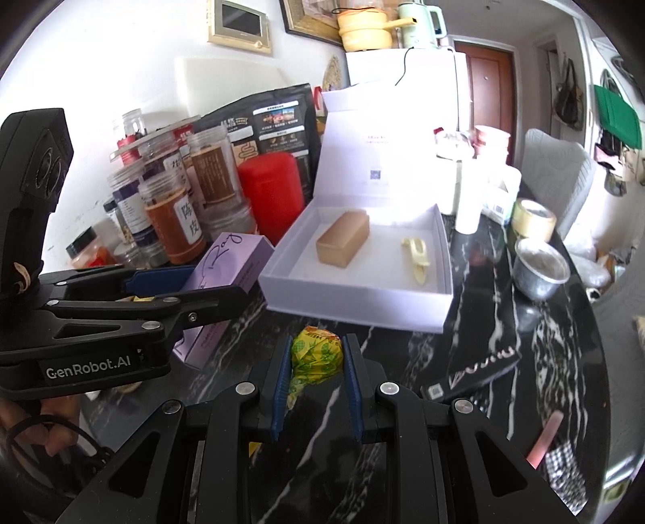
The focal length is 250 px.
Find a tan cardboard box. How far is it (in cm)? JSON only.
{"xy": [343, 238], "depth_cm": 35.4}
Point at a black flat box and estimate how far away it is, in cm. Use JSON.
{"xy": [471, 379], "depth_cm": 18.0}
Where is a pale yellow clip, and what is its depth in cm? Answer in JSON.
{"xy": [417, 256], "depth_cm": 30.8}
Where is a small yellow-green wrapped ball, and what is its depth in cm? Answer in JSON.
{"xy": [317, 356], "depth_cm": 10.7}
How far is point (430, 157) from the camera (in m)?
0.38
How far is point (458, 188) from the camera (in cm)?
38.7
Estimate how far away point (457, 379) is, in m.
0.18
